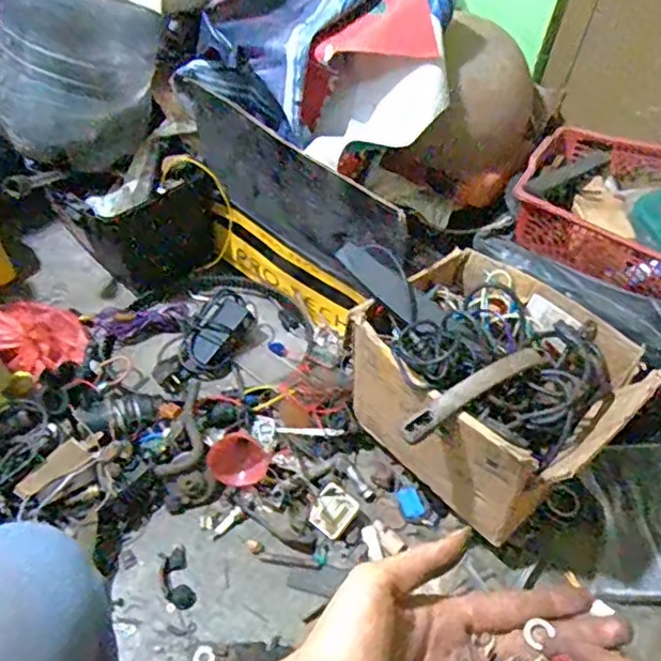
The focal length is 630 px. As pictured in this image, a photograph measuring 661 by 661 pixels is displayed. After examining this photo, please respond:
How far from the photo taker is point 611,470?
0.894 meters

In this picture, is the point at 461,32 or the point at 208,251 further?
the point at 208,251

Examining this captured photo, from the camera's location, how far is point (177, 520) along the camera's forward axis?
82.9cm

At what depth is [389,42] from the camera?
2.635 ft

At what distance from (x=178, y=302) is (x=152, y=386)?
0.173 metres

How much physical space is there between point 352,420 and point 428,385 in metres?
0.223

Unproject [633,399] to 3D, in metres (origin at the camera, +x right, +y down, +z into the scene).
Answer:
(0.338, 0.077, 0.704)

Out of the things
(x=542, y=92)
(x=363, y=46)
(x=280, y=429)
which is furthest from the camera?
(x=542, y=92)

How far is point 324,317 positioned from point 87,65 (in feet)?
1.717

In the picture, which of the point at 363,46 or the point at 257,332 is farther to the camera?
the point at 257,332

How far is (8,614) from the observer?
363mm

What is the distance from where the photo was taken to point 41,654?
14.53 inches

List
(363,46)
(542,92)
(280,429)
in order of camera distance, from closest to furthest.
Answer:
(363,46) → (280,429) → (542,92)

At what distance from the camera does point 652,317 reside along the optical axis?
808 mm

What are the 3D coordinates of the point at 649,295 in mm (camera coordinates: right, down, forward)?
(414, -45, 820)

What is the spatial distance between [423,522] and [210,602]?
0.963ft

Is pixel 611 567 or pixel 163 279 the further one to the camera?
pixel 163 279

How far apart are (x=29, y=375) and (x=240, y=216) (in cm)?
40.3

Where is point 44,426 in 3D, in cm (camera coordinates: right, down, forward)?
(-37.8, 12.6, 83.5)

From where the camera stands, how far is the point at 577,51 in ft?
3.103

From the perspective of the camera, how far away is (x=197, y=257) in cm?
107.2

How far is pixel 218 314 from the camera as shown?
1.023 metres

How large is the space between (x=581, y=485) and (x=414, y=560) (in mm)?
643
